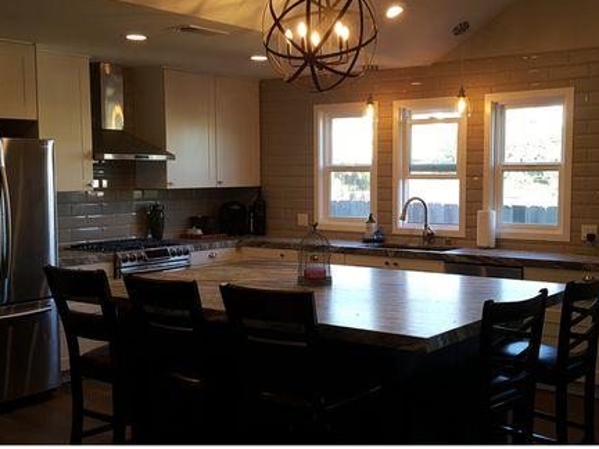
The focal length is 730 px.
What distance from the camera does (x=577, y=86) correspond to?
4.91 m

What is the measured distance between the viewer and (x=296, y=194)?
257 inches

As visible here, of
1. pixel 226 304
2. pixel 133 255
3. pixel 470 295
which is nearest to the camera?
pixel 226 304

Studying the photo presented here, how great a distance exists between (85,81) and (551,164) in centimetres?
335

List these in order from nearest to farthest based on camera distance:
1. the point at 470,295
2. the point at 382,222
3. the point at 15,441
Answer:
1. the point at 470,295
2. the point at 15,441
3. the point at 382,222

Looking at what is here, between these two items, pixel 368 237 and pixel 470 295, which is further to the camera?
pixel 368 237

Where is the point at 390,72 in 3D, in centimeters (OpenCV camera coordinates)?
(73, -122, 585)

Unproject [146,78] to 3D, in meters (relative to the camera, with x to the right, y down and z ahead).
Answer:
(-1.22, -1.16, 5.86)

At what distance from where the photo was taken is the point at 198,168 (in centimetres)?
613

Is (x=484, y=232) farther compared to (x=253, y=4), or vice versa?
(x=484, y=232)

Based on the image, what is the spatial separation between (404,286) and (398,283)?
0.27ft

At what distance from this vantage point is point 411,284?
326 cm

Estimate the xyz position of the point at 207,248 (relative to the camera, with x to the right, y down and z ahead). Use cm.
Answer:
(-72, 19, 580)

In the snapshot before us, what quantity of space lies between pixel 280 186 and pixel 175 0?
10.0 ft

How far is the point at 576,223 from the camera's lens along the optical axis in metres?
5.00

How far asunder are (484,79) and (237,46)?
1846 millimetres

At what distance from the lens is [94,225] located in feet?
18.9

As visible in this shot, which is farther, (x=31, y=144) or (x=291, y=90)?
(x=291, y=90)

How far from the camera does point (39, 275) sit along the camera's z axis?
4.48 meters

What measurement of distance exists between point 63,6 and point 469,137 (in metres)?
3.08

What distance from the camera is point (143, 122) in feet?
19.4

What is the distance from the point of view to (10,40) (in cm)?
464

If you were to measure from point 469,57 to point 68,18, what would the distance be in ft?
9.47
